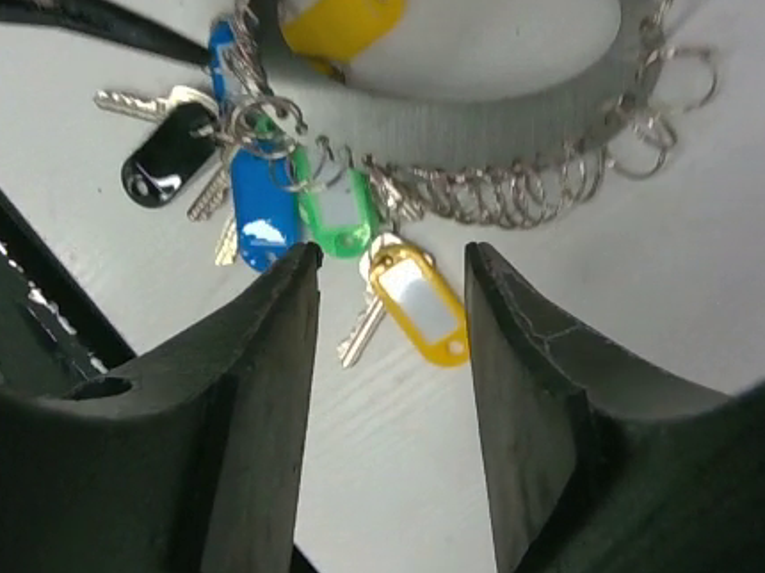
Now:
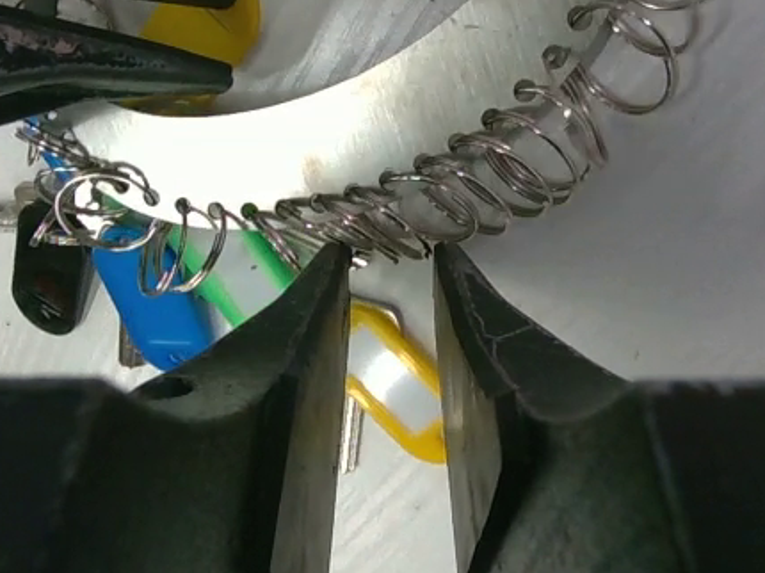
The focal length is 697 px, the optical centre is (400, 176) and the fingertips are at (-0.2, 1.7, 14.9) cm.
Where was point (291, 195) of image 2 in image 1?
[397, 160]
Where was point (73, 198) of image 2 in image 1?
[249, 111]
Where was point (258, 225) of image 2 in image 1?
[370, 170]
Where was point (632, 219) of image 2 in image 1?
[604, 237]
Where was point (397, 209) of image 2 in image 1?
[458, 187]
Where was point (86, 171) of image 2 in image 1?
[264, 94]
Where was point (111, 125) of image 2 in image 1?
[286, 68]
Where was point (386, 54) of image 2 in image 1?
[484, 93]
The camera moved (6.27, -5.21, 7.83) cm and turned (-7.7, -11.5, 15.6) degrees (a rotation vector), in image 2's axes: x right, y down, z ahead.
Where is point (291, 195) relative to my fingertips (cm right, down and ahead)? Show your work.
Match in image 1: (397, 160)
Lens distortion: small
Corrected for the turn = (397, 160) rotated by (7.7, 11.5, -15.6) degrees = (521, 47)
Shift in x = 521 − 291 = 230 px
Pixels from centre = 521 − 400 = 121 px
Depth = (focal length × move right − pixels from centre × move ahead) / shift = (697 × 6.27 − 121 × 7.83) / 230 = (4370.19 − 947.43) / 230 = 3422.76 / 230 = 14.9 cm
Right of the camera = (x − centre x) × depth / focal length = (291 − 400) × 14.9 / 697 = -2.3 cm
Down from the camera = (y − centre y) × depth / focal length = (195 − 176) × 14.9 / 697 = 0.4 cm
Offset = (right, down, depth) − fingertips = (-2.3, 0.4, 14.9) − (-0.2, 1.7, 14.9) = (-2.1, -1.3, 0.0) cm
Would closing now pinch that exact spot? maybe
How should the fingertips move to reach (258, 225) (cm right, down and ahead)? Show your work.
Match in image 1: (370, 170)
Lens distortion: small
Corrected for the turn = (370, 170) rotated by (7.7, 11.5, -15.6) degrees = (496, 65)
Shift in x = 496 − 258 = 238 px
Pixels from centre = 496 − 400 = 96 px
Depth = (focal length × move right − pixels from centre × move ahead) / shift = (697 × 6.27 − 96 × 7.83) / 238 = (4370.19 − 751.68) / 238 = 3618.51 / 238 = 15.2 cm
Right of the camera = (x − centre x) × depth / focal length = (258 − 400) × 15.2 / 697 = -3.1 cm
Down from the camera = (y − centre y) × depth / focal length = (225 − 176) × 15.2 / 697 = 1.1 cm
Offset = (right, down, depth) − fingertips = (-3.1, 1.1, 15.2) − (-0.2, 1.7, 14.9) = (-2.9, -0.6, 0.3) cm
Would closing now pinch that exact spot? maybe
